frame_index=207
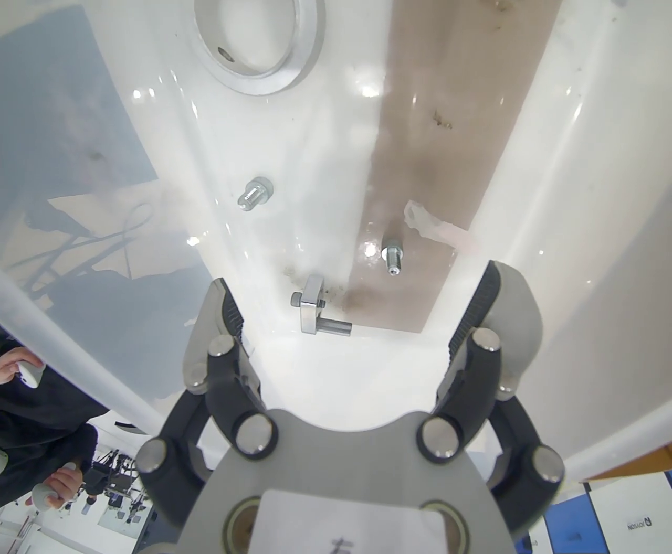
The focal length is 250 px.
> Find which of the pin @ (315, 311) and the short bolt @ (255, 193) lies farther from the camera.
the pin
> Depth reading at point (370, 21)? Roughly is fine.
86 mm
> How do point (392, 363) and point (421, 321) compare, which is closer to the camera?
point (421, 321)
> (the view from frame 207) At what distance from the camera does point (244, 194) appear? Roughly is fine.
119 mm
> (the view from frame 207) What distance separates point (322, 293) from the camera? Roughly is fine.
175 mm
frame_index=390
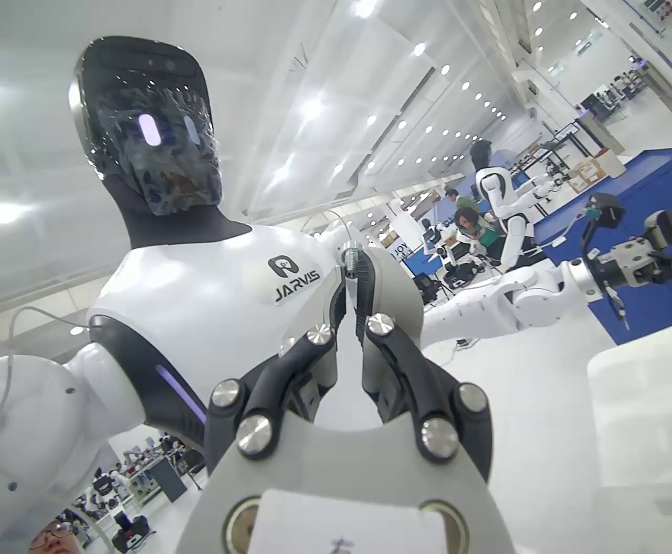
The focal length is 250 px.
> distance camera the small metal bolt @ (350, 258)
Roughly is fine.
128 mm
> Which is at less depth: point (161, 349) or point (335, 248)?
point (161, 349)
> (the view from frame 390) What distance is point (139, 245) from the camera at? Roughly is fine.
309 mm
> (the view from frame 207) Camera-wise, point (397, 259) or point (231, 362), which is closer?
point (231, 362)
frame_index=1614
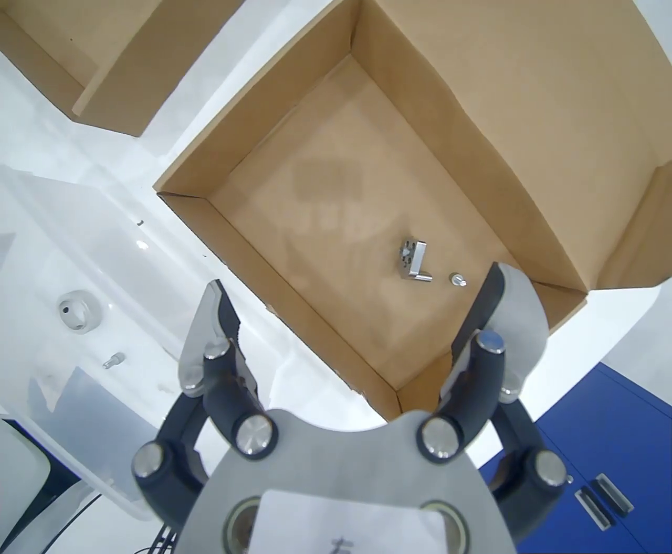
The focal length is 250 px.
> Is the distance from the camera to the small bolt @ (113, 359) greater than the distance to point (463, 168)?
yes
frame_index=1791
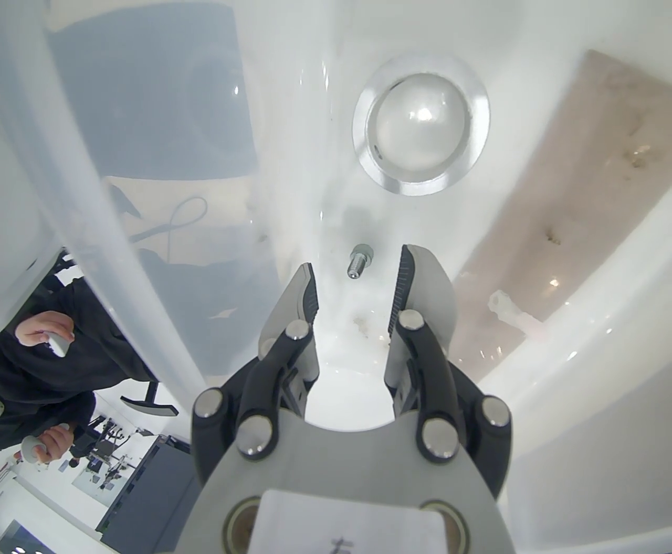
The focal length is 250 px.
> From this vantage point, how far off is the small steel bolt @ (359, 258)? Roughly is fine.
137 mm
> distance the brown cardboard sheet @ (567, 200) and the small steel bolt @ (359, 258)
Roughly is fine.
96 mm
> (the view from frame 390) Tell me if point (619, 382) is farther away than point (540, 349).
no
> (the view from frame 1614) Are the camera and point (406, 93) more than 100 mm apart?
yes
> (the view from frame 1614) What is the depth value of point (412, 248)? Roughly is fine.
248 mm
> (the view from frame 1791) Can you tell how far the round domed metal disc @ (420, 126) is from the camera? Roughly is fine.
101 mm
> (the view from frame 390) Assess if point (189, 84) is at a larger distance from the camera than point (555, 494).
no
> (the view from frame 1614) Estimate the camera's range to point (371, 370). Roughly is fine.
284 mm
